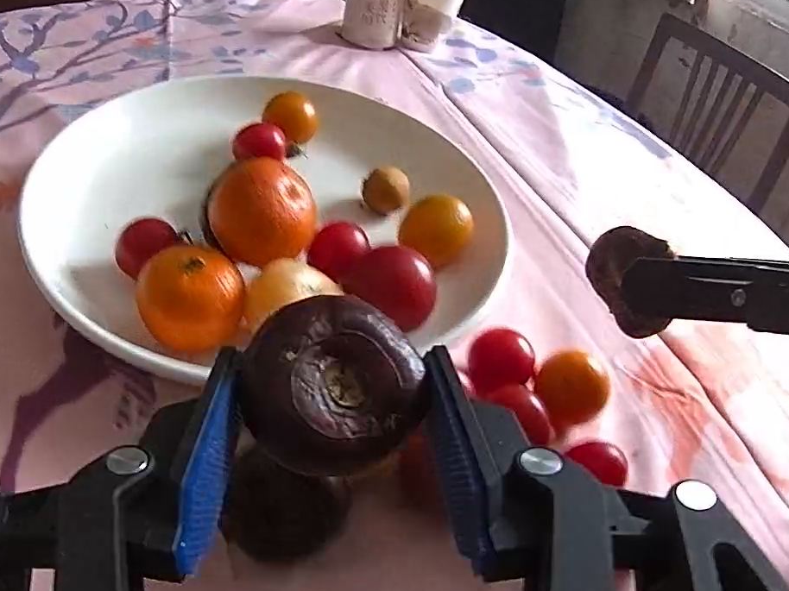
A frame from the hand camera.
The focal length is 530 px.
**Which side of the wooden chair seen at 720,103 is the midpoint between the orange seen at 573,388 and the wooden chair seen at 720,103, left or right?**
left

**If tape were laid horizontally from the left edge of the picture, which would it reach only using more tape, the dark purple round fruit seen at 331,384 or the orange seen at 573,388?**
the orange

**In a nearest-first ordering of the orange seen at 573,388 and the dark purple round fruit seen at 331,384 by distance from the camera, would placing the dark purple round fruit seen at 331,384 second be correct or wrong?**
wrong

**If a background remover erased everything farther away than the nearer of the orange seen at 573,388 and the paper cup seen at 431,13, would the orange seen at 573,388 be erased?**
no

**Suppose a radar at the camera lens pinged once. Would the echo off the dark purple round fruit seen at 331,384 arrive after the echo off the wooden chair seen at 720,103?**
no

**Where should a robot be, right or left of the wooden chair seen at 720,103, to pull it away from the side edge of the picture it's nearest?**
left

